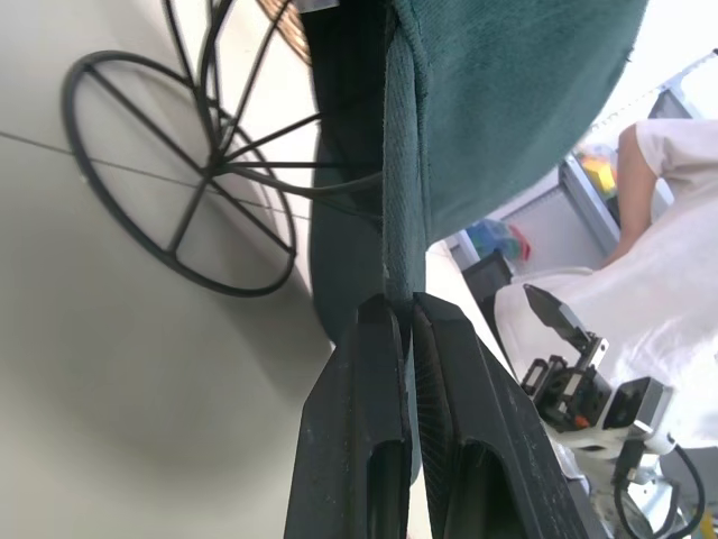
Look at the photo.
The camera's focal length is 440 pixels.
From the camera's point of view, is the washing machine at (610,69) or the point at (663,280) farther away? There isn't a washing machine in this view.
Which is the more distant of the point at (470,398) and the point at (647,423)? It would be the point at (647,423).
Tell me the distance between the point at (620,290) and the point at (149,25). Best guess: 29.5 inches.
Work out how far the hat stand at (191,170) is from the point at (106,130). Around 1.6 inches.
